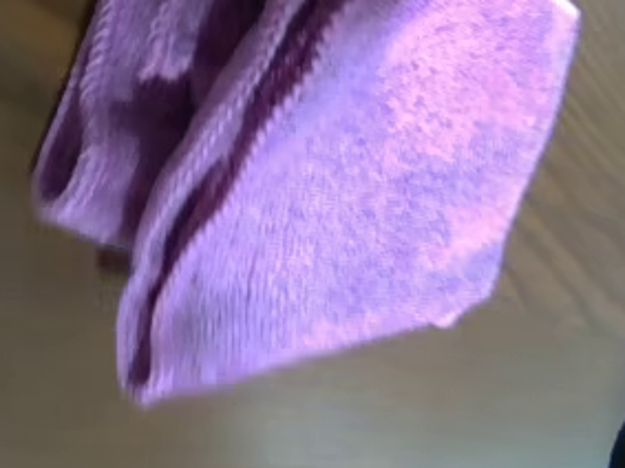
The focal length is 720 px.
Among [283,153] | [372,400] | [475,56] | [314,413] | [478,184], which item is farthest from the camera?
[372,400]

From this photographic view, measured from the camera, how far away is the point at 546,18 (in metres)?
0.189

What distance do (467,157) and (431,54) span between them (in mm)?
37

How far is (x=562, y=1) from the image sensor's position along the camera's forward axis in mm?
191

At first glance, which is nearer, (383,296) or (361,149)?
(361,149)

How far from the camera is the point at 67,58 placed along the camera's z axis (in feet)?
0.467

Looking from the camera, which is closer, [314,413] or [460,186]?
[460,186]

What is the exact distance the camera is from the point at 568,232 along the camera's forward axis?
1.182ft

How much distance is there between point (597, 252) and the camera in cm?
39.7

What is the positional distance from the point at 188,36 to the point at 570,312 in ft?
1.074

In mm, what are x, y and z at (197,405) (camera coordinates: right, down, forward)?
(-33, 48, 207)

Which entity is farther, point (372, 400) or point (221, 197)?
point (372, 400)

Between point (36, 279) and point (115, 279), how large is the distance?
2.1cm

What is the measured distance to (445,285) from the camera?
7.95 inches

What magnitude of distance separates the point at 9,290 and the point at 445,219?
0.109 m

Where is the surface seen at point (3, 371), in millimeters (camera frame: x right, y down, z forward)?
(-68, 30, 157)

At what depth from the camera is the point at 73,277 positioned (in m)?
0.162

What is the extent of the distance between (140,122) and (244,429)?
0.121 meters

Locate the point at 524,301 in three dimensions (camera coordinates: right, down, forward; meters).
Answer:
(0.100, 0.031, 0.348)

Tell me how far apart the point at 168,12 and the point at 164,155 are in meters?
0.031

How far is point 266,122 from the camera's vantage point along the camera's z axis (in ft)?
0.434

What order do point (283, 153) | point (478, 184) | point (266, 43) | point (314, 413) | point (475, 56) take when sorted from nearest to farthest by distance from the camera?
point (266, 43) → point (283, 153) → point (475, 56) → point (478, 184) → point (314, 413)

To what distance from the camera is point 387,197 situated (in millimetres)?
174
